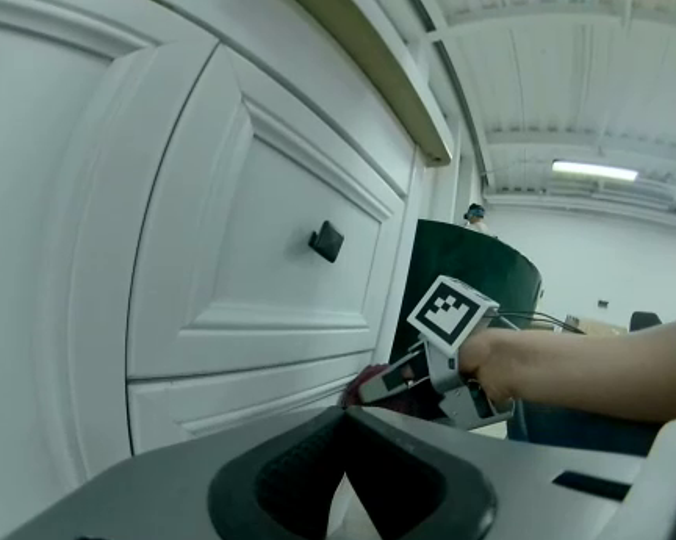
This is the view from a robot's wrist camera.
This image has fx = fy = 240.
Compute the depth of the point at (132,171) in camera coordinates. Give it in centimeters. Tell me briefly.
The point at (132,171) sits 9.6 cm from the camera.
distance from the point at (127,182) to the point at (213,198)? Give it in centimeters. Use a full sentence.
The point at (213,198) lies at a distance from the point at (127,182) of about 5.0 cm.
I need to know which of the point at (127,182) and the point at (454,234) is farther from the camera. Use a full sentence.
Comparing the point at (454,234) and the point at (127,182), the more distant object is the point at (454,234).
